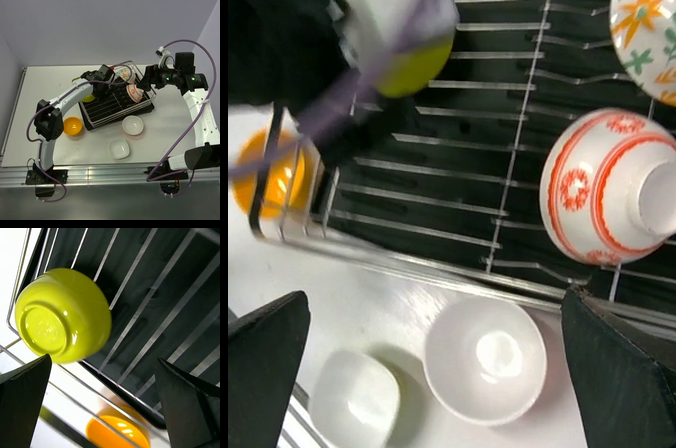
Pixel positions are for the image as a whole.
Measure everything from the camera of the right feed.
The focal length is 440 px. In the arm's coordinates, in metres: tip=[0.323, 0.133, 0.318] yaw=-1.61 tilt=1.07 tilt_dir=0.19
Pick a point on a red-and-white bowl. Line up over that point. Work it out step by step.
Red-and-white bowl: pixel (609, 188)
Spot straight below the gripper: (557, 310)
Offset right in the image ≈ 0.051 m
Offset up in the image ≈ 0.075 m
Image right, in the arm's axes = (cos(yaw), sin(yaw)) = (cos(-1.61), sin(-1.61)) = (-0.039, -0.999)
Image up, in the arm's axes = (-sin(yaw), cos(yaw)) = (0.999, -0.039)
Move = offset right * image right + offset up * image up = 0.051 * (-0.039, -0.999) + 0.075 * (0.999, -0.039) = (0.073, -0.054) m
Target = tip + move = (0.323, 0.133) + (0.073, -0.054) = (0.396, 0.079) m
Length of the move = sqrt(0.073^2 + (-0.054)^2) = 0.091 m
Lined up to begin with (within 0.02 m)? 0.091 >= 0.02, so no
